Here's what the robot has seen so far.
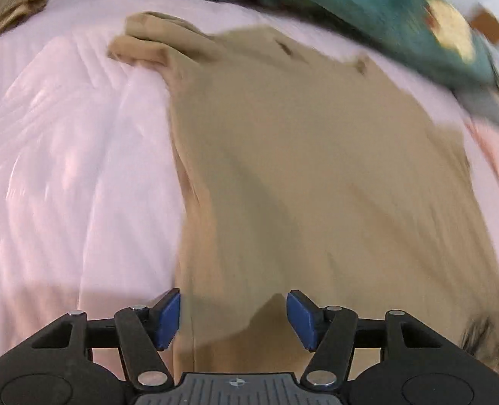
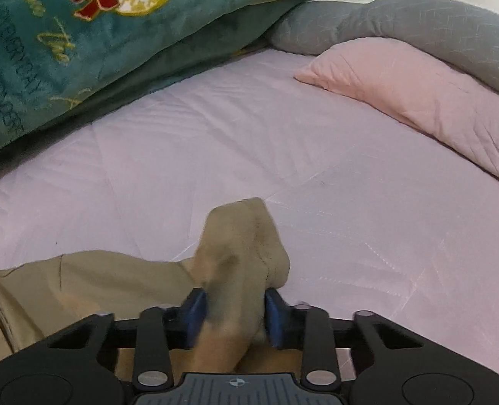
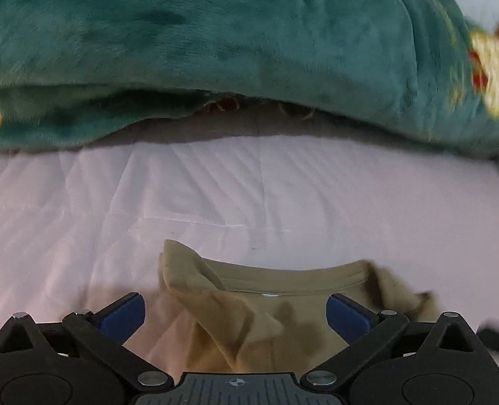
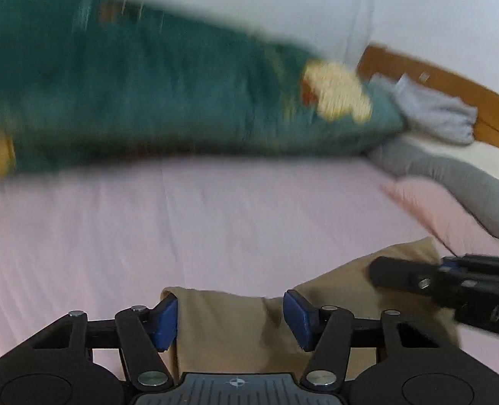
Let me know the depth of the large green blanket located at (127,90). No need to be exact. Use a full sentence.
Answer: The range from the camera to the large green blanket located at (127,90) is 40 centimeters.
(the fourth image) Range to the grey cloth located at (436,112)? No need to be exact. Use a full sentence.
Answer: From where the picture was taken, the grey cloth located at (436,112) is about 82 centimeters away.
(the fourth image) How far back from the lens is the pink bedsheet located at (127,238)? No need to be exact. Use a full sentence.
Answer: The camera sees the pink bedsheet located at (127,238) at a depth of 37 centimeters.
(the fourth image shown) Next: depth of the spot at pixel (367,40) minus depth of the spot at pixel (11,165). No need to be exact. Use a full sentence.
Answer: The spot at pixel (367,40) is farther from the camera than the spot at pixel (11,165) by 96 centimeters.
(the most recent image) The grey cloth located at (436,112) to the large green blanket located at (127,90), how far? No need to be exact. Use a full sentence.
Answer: The estimated distance from the large green blanket located at (127,90) to the grey cloth located at (436,112) is 96 centimeters.
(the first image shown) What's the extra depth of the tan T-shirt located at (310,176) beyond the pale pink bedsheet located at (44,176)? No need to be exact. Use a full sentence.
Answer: From the viewpoint, the tan T-shirt located at (310,176) is farther than the pale pink bedsheet located at (44,176) by approximately 8 centimeters.
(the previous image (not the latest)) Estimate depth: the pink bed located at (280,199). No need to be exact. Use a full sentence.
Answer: The distance between the lens and the pink bed located at (280,199) is 28 centimeters.
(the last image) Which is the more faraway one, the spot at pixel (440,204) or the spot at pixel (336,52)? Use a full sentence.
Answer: Seen from the camera, of the spot at pixel (440,204) and the spot at pixel (336,52) the further one is the spot at pixel (336,52).
